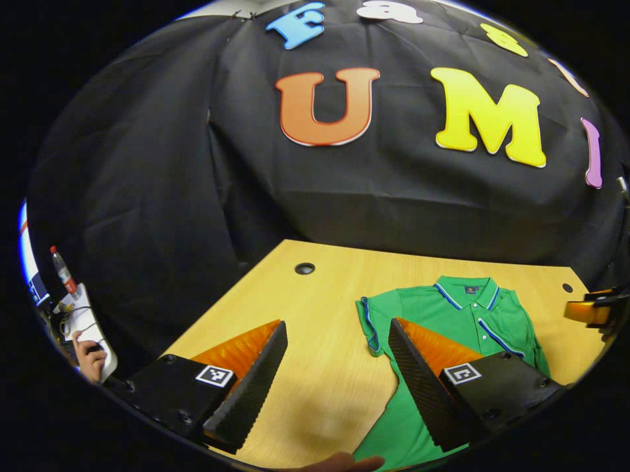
Looking at this photo, would you say the point at 340,169 is nearer to the camera than the point at 181,258? Reply YES or NO.
Answer: YES.
Tell me if the point at 237,169 is farther away than the point at 455,242. Reply YES or NO.
Answer: YES.
How far is the point at 186,240 from me, looking through this camera? A rough figure will do.
Answer: That's 0.64 m.
